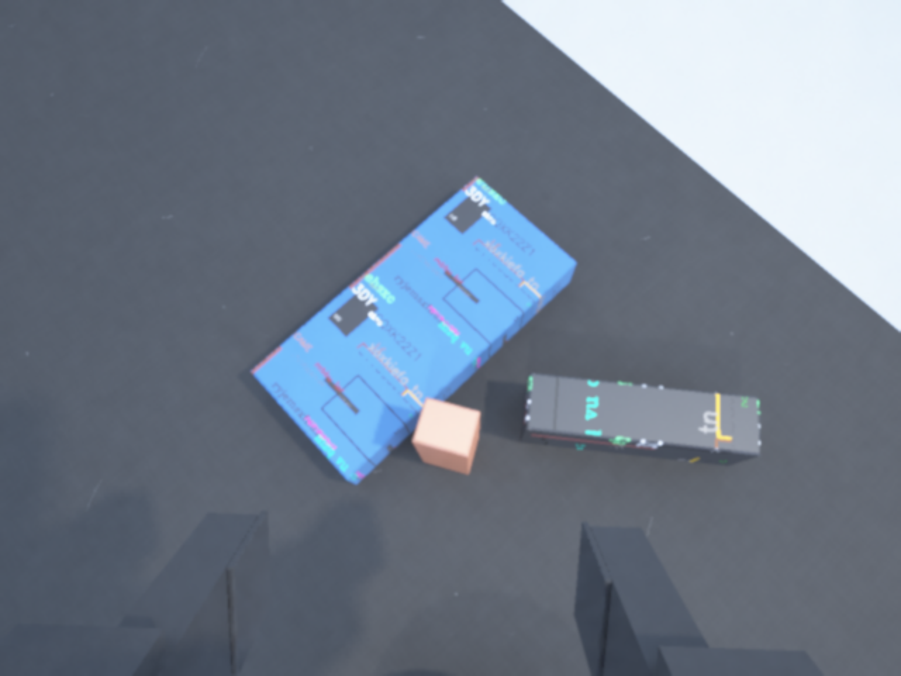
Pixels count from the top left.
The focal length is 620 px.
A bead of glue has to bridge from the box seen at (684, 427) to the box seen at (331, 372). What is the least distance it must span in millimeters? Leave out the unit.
21
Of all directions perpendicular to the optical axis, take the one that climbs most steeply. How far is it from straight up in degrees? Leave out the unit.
71
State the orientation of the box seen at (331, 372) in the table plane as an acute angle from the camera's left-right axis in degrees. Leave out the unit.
44
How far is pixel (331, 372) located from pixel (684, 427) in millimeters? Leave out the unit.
136
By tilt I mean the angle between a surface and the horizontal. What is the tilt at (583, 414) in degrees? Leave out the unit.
0
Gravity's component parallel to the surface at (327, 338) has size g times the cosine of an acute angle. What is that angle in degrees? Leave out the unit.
90
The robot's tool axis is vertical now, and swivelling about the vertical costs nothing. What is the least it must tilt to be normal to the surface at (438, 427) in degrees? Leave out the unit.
0
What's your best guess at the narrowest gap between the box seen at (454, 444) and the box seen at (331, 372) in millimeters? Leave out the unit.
5
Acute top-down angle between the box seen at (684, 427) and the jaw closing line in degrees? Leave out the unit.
5
